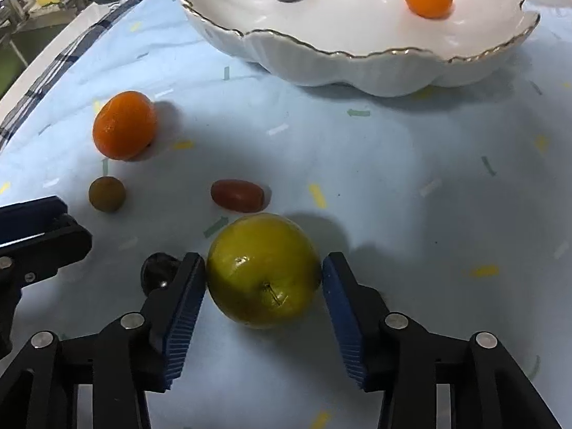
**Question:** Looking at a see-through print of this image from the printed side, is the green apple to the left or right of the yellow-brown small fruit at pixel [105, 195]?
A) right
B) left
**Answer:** A) right

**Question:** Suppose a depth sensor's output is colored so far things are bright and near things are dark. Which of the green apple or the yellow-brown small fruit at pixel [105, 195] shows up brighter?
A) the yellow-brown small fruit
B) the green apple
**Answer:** A) the yellow-brown small fruit

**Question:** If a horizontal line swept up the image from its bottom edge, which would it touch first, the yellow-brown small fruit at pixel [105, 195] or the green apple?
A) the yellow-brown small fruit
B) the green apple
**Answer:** B) the green apple

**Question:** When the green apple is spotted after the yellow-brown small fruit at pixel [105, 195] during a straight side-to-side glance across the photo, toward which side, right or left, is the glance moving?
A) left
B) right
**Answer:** B) right

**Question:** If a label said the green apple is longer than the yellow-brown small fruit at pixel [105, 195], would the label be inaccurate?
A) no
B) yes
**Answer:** A) no

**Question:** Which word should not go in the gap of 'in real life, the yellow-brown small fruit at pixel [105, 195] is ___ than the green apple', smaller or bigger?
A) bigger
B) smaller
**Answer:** A) bigger

